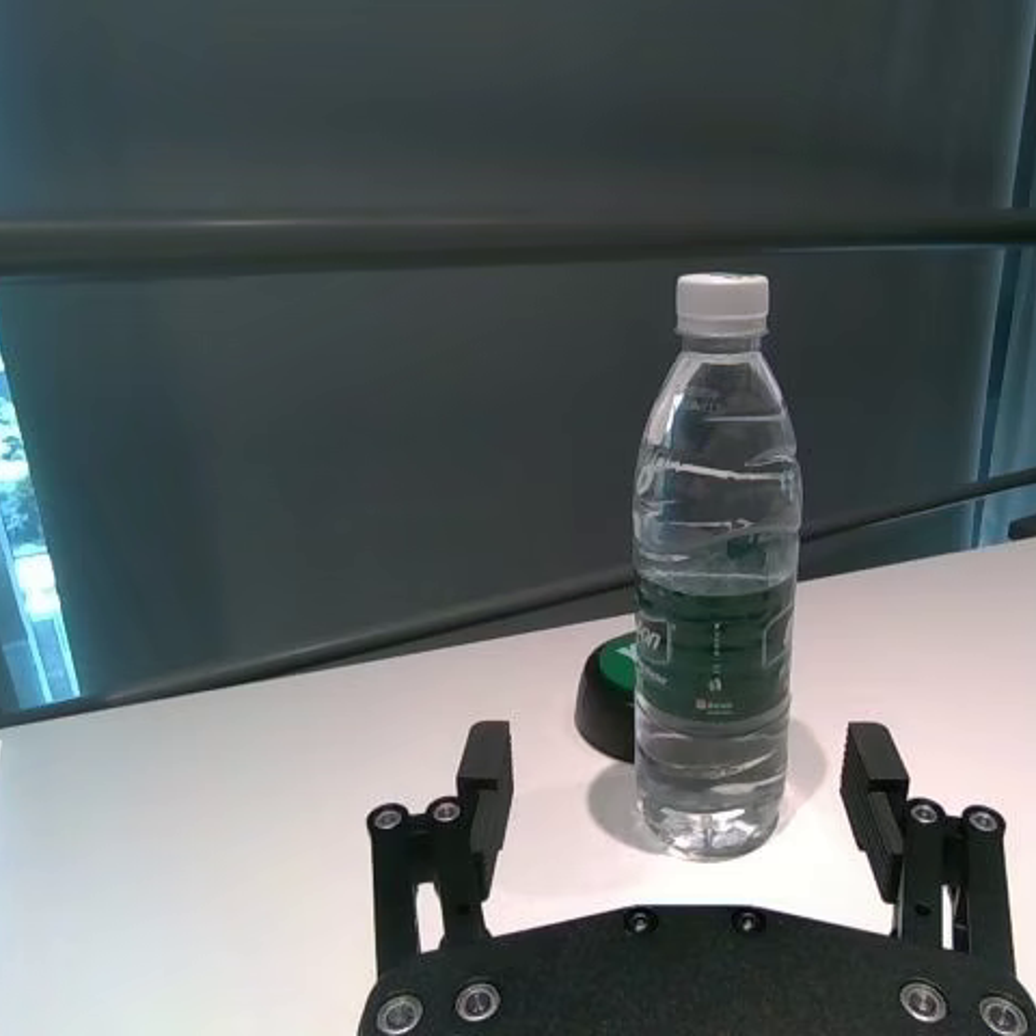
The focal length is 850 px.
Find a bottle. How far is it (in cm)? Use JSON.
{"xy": [719, 495], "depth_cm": 29.5}
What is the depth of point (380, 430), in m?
0.934
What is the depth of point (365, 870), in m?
0.340
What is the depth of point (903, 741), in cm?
42.4
